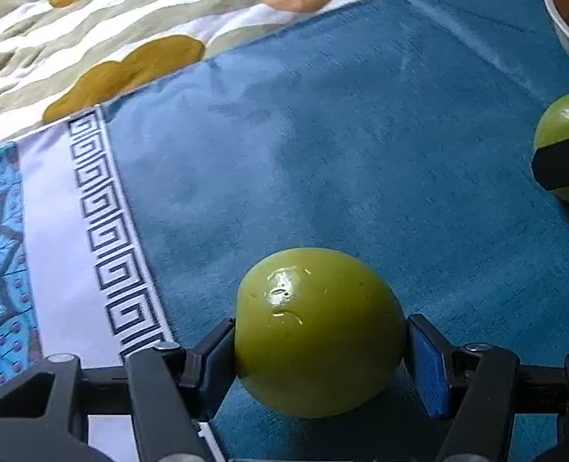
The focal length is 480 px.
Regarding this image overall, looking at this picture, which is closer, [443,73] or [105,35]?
[443,73]

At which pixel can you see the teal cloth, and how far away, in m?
[397, 132], 0.249 m

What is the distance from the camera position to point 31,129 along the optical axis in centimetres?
63.3

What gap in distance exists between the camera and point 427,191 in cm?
22.4

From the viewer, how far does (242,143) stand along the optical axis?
0.854ft

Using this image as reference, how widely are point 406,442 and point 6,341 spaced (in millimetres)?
189

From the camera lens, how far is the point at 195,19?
70.4 centimetres

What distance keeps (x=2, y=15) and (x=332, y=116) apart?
3.344 ft

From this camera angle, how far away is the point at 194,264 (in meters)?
0.220

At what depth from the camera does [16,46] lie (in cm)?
80.0

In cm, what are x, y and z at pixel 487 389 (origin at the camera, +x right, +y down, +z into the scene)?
(3.9, 3.1, 8.4)

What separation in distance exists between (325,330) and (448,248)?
102 mm

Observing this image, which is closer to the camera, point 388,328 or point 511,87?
point 388,328

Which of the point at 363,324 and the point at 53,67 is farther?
the point at 53,67

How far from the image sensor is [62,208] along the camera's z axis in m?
0.253

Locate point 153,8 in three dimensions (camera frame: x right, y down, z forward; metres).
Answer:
(-0.231, -0.378, 0.747)

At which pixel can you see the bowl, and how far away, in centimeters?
(559, 16), 24.2 centimeters

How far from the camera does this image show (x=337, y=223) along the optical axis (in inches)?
8.71

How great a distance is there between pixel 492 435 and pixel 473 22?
1.024 feet
